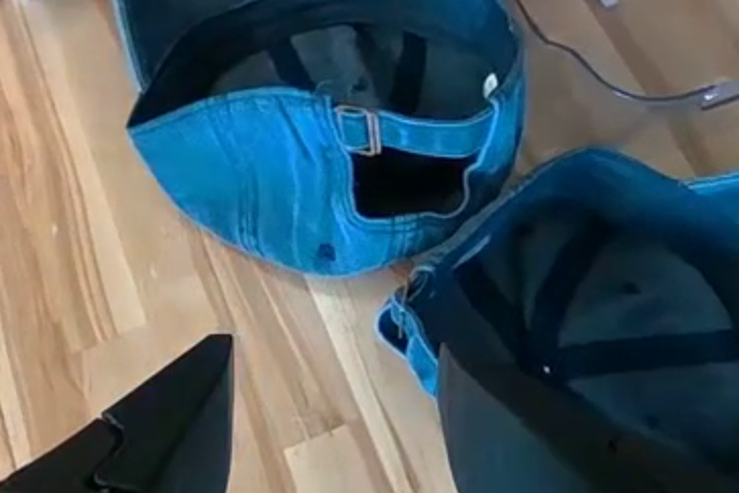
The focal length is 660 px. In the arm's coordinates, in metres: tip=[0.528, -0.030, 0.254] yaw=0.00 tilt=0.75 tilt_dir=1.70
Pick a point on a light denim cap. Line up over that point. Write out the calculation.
Light denim cap: at (318, 111)
Going straight down, the gripper lands at: (371, 477)
Error right in the image ≈ -0.014 m
Error up in the image ≈ 0.143 m
Image right, in the arm's axes = (cos(yaw), sin(yaw)) = (cos(0.00), sin(0.00)) = (1.000, 0.000)
Image up, in the arm's axes = (-sin(yaw), cos(yaw)) = (0.000, 1.000)
Move = error right × image right + error up × image up = -0.014 × (1.000, 0.000) + 0.143 × (0.000, 1.000) = (-0.014, 0.143) m
Goal = tip + move = (0.528, -0.030) + (-0.014, 0.143) = (0.514, 0.113) m
Distance to move = √((-0.014)² + 0.143²) = 0.144 m
Lined up before moving (within 0.02 m)? 0.144 ≥ 0.02, so no
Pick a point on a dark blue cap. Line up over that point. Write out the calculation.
Dark blue cap: at (695, 355)
Going straight down, the gripper lands at: (371, 477)
Error right in the image ≈ 0.162 m
Error up in the image ≈ 0.054 m
Image right, in the arm's axes = (cos(yaw), sin(yaw)) = (cos(0.00), sin(0.00)) = (1.000, 0.000)
Image up, in the arm's axes = (-sin(yaw), cos(yaw)) = (0.000, 1.000)
Move = error right × image right + error up × image up = 0.162 × (1.000, 0.000) + 0.054 × (0.000, 1.000) = (0.162, 0.054) m
Goal = tip + move = (0.528, -0.030) + (0.162, 0.054) = (0.690, 0.024) m
Distance to move = √(0.162² + 0.054²) = 0.171 m
Lined up before moving (within 0.02 m)? 0.171 ≥ 0.02, so no
